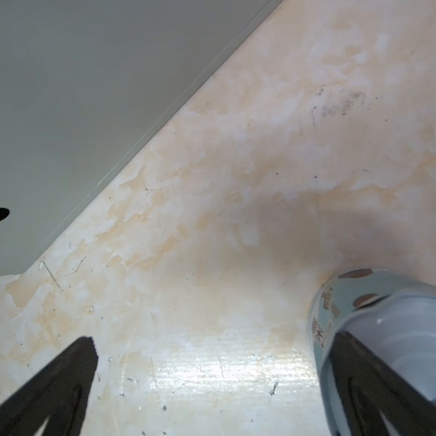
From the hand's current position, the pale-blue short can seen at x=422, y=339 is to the right.
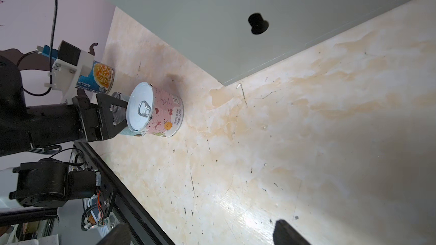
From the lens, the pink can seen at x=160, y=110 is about 10.0 inches away.
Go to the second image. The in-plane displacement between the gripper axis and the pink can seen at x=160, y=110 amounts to 2.2 inches left and 0.0 inches up.
